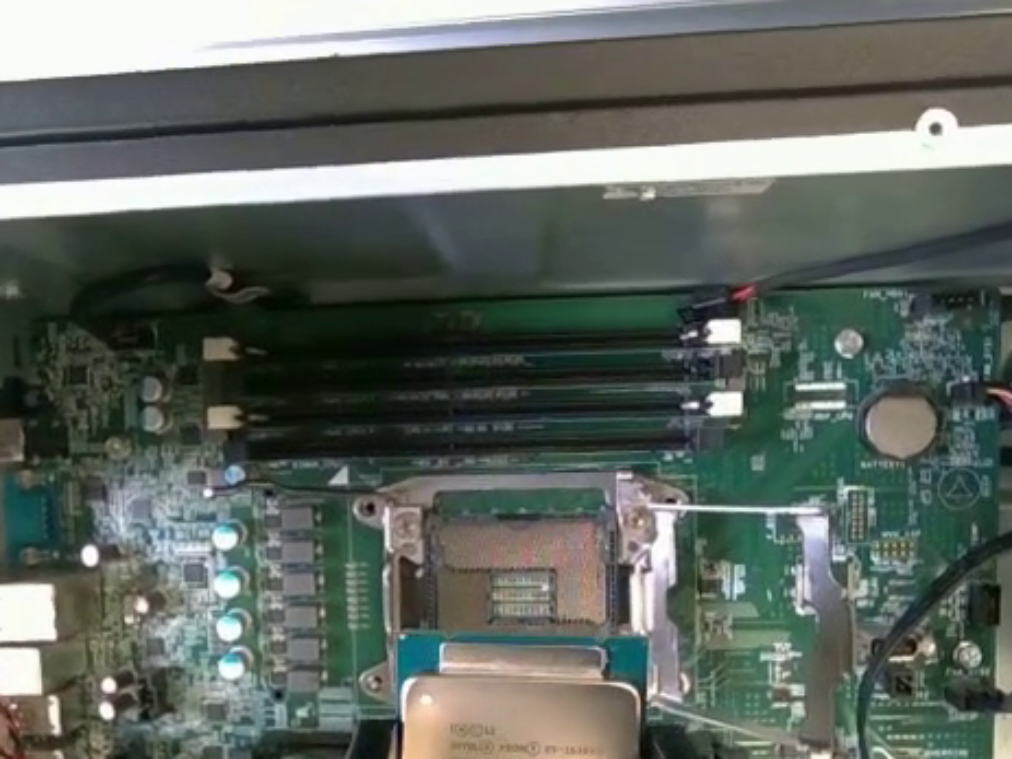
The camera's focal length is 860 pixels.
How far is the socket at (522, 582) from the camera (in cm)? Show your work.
Real size: about 8.8 cm
Endpoints: (384, 580), (670, 586)
Size in the image = sqrt((670 - 384)^2 + (586 - 580)^2) = 286 px
Distance = focal length * real size / size in the image = 860 * 8.8 / 286 = 26.5 cm
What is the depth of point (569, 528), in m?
0.266
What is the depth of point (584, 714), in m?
0.141
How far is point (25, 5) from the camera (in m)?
0.116
